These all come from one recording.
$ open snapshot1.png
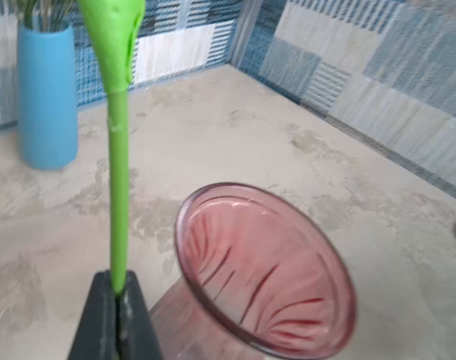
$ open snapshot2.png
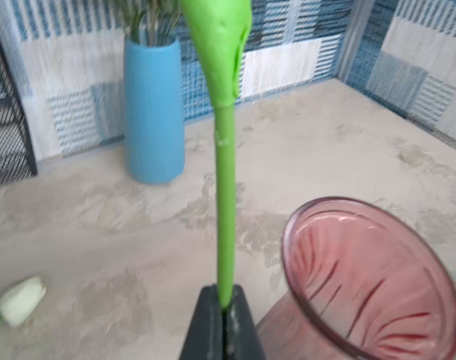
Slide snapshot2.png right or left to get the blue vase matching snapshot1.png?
left
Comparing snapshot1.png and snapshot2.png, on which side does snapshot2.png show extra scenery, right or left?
left
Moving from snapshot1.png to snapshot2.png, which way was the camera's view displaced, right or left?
left
